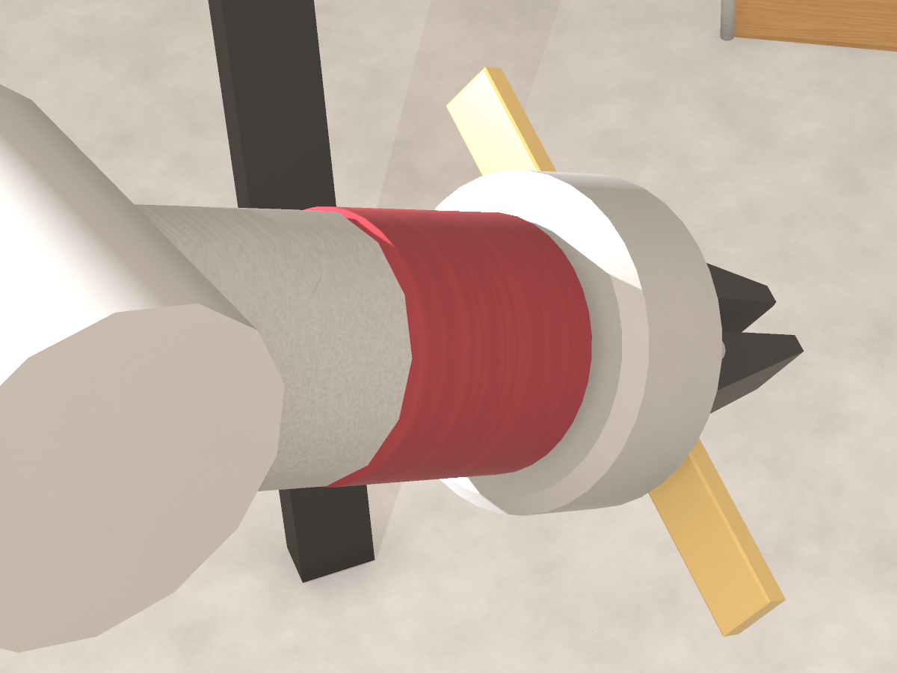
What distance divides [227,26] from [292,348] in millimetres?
1145

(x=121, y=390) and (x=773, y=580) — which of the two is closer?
(x=121, y=390)

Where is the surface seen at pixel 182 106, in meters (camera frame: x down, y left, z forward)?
(-0.202, 0.234, 2.313)

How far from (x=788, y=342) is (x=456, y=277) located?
0.119 metres

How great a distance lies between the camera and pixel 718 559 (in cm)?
50.7

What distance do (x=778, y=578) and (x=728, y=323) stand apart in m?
1.360

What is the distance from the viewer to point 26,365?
0.370m

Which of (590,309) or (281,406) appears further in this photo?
(590,309)

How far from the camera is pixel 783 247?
7.040 feet

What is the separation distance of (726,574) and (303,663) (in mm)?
1383

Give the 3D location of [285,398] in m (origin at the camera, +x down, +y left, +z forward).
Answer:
(0.010, 0.027, 0.430)

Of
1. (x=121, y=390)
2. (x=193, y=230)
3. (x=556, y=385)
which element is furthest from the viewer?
(x=556, y=385)

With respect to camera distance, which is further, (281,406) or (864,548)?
(864,548)

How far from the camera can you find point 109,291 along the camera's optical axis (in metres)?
0.379

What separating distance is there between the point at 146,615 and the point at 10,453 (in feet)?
5.074

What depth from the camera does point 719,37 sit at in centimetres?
234.4

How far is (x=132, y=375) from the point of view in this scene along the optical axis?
1.261ft

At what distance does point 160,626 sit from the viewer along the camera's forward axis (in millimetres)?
1898

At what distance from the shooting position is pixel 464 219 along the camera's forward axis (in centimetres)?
48.2

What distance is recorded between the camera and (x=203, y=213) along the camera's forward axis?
1.429 ft

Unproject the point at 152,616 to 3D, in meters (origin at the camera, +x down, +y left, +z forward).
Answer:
(0.203, 0.215, 1.905)

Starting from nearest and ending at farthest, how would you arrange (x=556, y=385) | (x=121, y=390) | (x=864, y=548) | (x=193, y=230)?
(x=121, y=390) < (x=193, y=230) < (x=556, y=385) < (x=864, y=548)

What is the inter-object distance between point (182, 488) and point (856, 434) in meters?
1.629
